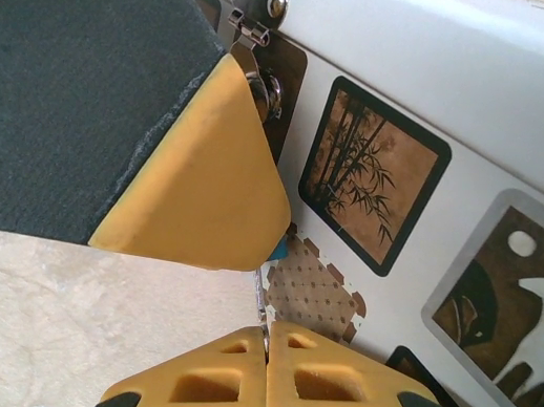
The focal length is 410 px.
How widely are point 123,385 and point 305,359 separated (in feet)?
0.103

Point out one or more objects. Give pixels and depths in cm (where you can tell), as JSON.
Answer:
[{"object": "thin pale silvery key", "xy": [260, 305]}, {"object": "metal hasp", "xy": [258, 4], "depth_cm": 9.3}]

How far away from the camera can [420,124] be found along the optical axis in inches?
2.50

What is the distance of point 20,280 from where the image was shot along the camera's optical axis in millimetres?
240

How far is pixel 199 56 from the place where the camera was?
0.204 ft

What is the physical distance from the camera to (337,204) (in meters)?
0.086

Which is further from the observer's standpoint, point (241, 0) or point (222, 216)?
point (241, 0)

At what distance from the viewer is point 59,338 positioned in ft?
0.705

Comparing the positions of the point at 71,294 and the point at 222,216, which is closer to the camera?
the point at 222,216

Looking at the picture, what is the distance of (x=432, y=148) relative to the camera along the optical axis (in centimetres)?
6.3

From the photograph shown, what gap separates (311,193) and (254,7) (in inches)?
1.76

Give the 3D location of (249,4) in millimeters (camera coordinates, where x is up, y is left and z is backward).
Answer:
(46, 5, -95)

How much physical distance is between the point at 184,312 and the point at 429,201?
0.174 metres

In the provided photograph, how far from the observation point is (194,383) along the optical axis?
0.241 ft

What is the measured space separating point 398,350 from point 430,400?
0.59 inches

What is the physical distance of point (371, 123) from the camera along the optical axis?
0.236 feet

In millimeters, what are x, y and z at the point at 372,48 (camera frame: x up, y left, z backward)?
(26, -17, -68)

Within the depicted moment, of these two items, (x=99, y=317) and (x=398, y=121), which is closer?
(x=398, y=121)
